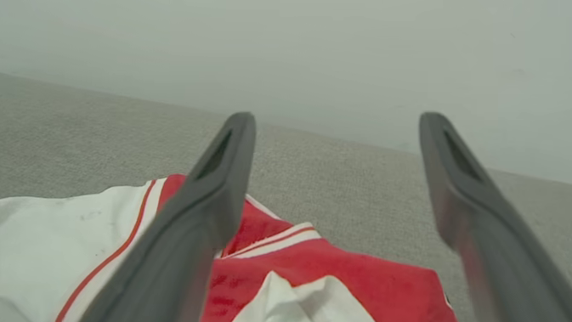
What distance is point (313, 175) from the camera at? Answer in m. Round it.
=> 0.40
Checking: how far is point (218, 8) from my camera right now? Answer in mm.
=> 637
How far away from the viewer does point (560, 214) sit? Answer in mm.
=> 383
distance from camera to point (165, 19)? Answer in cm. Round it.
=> 67
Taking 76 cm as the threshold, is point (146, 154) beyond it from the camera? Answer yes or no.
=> No
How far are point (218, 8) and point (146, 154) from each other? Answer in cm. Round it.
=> 33
